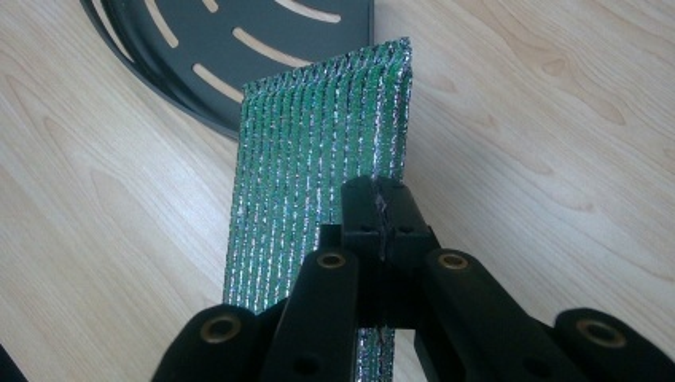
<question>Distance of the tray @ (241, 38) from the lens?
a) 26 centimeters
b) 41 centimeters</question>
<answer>a</answer>
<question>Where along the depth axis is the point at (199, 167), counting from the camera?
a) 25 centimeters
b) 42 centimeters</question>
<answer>a</answer>
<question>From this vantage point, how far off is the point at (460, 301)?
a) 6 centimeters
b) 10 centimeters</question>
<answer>a</answer>
